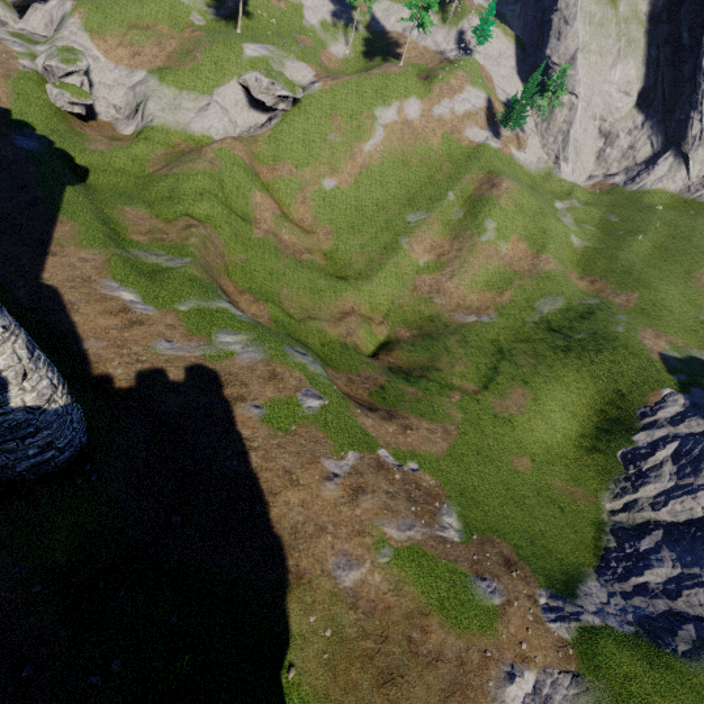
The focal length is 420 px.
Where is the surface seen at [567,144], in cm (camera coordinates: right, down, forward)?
(3307, -3192, 6122)

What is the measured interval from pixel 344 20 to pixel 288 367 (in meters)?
64.2

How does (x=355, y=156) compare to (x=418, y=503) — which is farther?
(x=355, y=156)

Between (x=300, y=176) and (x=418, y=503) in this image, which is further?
(x=300, y=176)

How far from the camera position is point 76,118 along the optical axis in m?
44.6

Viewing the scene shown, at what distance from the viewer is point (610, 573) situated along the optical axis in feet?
81.5

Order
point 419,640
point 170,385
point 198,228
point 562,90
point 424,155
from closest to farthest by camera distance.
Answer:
point 419,640
point 170,385
point 198,228
point 424,155
point 562,90

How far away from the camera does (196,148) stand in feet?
150

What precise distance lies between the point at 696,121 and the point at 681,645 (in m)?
68.2

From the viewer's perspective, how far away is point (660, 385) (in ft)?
115

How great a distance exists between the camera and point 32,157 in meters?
35.5

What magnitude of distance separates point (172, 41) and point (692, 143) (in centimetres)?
7238

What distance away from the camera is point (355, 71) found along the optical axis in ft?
202

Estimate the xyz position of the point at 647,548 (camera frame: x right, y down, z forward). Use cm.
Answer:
(1844, 1221, 2608)

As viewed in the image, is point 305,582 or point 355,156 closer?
point 305,582

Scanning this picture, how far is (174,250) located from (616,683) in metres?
37.3

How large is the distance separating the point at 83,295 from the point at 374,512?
2167 centimetres

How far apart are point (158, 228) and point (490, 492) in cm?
3340

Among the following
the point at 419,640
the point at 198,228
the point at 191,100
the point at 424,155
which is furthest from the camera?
the point at 424,155

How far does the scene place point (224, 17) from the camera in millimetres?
55291

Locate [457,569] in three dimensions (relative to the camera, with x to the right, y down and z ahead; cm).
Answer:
(508, 1036, 2044)

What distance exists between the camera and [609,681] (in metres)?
18.0

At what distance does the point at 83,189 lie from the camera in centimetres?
3583
